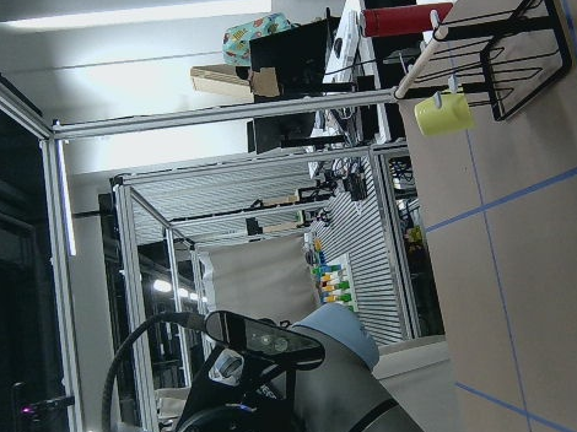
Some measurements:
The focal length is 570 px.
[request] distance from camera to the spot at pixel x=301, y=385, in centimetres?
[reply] 49 centimeters.
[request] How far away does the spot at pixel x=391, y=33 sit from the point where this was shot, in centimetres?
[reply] 136 centimeters.
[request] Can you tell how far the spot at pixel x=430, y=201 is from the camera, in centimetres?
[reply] 142 centimeters.
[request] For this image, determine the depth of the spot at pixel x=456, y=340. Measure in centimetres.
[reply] 138 centimeters.
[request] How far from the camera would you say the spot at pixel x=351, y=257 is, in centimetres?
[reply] 283 centimeters.
